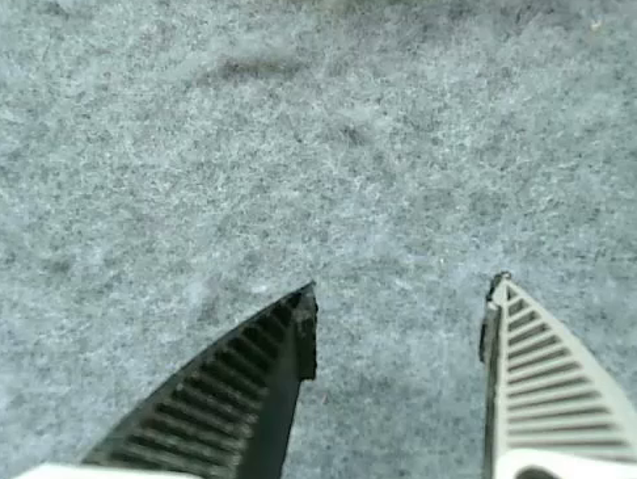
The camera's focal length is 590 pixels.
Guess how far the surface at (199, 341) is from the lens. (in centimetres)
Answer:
14.7
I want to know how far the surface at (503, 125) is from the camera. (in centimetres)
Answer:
13.6
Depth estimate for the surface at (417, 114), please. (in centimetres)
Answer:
14.0
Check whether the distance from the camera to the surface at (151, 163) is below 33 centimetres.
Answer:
Yes
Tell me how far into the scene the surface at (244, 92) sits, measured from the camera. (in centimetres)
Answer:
14.8
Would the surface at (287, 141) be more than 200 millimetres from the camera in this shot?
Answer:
No
